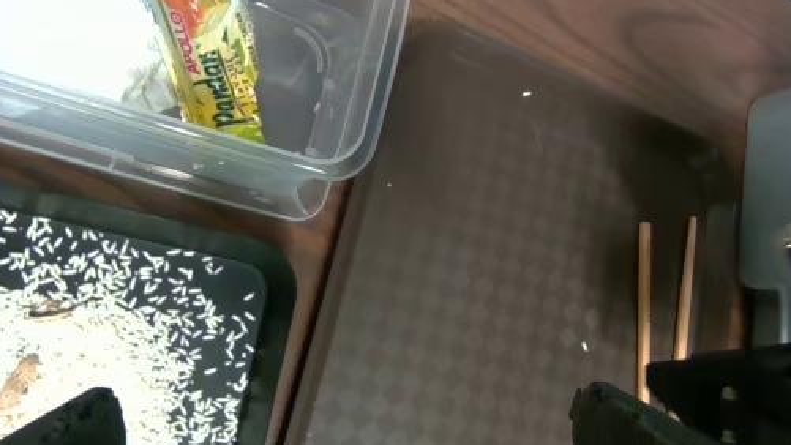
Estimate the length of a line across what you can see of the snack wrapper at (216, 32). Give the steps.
True size ≈ 4.9 cm
Endpoints: (164, 55), (250, 18)
Size in pixels = √((250 - 164)² + (55 - 18)²) = 94 px
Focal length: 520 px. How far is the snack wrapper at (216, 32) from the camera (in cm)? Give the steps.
Distance = focal length · true size / size in pixels = 520 · 4.9 / 94 = 27.1 cm
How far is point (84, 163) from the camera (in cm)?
27.7
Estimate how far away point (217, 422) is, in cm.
28.0
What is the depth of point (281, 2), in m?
0.323
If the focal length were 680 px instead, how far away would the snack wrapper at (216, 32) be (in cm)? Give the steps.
Distance = focal length · true size / size in pixels = 680 · 4.9 / 94 = 35.4 cm
